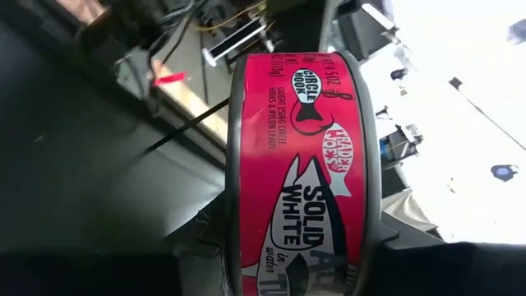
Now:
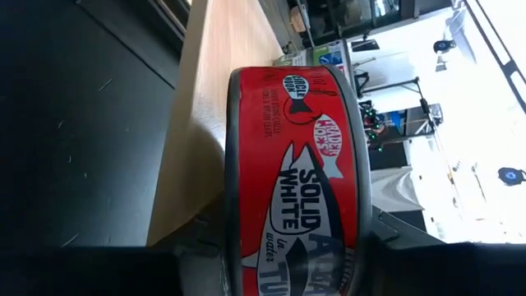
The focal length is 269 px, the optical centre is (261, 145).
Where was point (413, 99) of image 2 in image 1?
[389, 126]
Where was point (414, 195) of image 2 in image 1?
[423, 214]
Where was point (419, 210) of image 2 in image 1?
[433, 229]
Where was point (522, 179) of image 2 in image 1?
[513, 173]
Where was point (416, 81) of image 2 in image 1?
[385, 111]
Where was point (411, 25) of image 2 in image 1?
[364, 65]
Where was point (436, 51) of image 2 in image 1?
[394, 79]
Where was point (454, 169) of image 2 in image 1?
[452, 179]
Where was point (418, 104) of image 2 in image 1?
[395, 129]
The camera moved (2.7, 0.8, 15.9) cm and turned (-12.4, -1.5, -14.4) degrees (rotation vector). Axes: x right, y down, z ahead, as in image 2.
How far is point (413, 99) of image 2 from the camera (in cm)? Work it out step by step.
Same point in image 1: (389, 126)
Lens distortion: small
Corrected for the turn = (389, 126) rotated by (12.4, 1.5, 14.4) degrees = (409, 101)
Shift in x = 409 - 413 = -4 px, too small to triangulate
Estimated depth ≈ 392.3 cm
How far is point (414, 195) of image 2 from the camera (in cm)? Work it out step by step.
Same point in image 1: (423, 214)
Lens distortion: small
Corrected for the turn = (423, 214) rotated by (12.4, 1.5, 14.4) degrees = (410, 193)
Shift in x = 410 - 414 = -4 px, too small to triangulate
Estimated depth ≈ 421.4 cm
